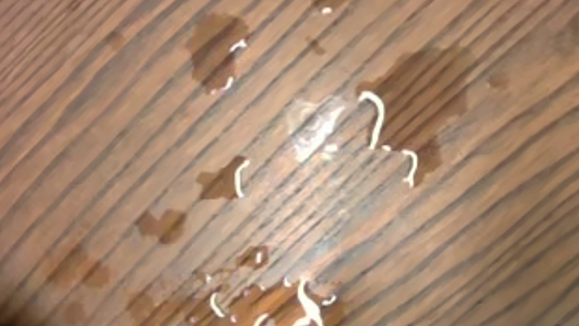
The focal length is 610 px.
does the camera sit more than 10 centimeters from the spot at pixel (x=86, y=125)
[a] No
[b] Yes
b
Camera distance of the spot at pixel (x=69, y=131)?
[a] 2.7 centimeters
[b] 5.7 centimeters
[c] 25.7 centimeters
[d] 12.1 centimeters
c
At what distance from the camera does the spot at pixel (x=440, y=116) appear?
[a] 14.7 centimeters
[b] 22.4 centimeters
b
The spot at pixel (x=121, y=101) is how far from the camera?
[a] 12.5 centimeters
[b] 25.3 centimeters
[c] 51.0 centimeters
b
Distance from the spot at pixel (x=121, y=101) to the spot at pixel (x=295, y=62)?
[a] 4.4 centimeters
[b] 7.1 centimeters
[c] 2.7 centimeters
b
